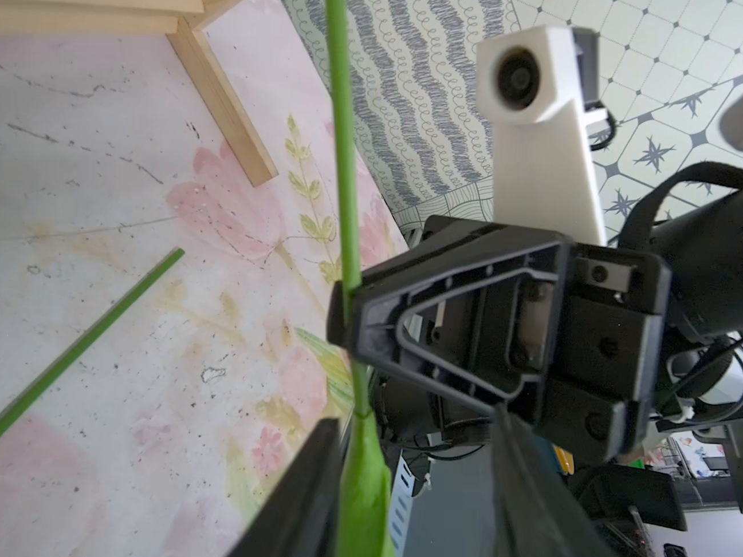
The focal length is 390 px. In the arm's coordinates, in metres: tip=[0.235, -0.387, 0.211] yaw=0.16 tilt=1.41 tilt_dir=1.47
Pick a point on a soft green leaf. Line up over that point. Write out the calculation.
Soft green leaf: at (363, 494)
Spot straight below the gripper: (34, 526)
Error right in the image ≈ 0.007 m
Error up in the image ≈ -0.007 m (measured in the arm's xy plane; from this camera angle, the point appears above the landing spot)
Image right, in the arm's axes = (cos(yaw), sin(yaw)) = (cos(0.16), sin(0.16)) = (0.987, 0.159)
Image up, in the arm's axes = (-sin(yaw), cos(yaw)) = (-0.159, 0.987)
Move = error right × image right + error up × image up = 0.007 × (0.987, 0.159) + (-0.007) × (-0.159, 0.987) = (0.008, -0.006) m
Goal = tip + move = (0.235, -0.387) + (0.008, -0.006) = (0.243, -0.393) m
Length of the move = √(0.008² + (-0.006)²) = 0.010 m
Already lined up (within 0.02 m)? 0.010 < 0.02, so yes
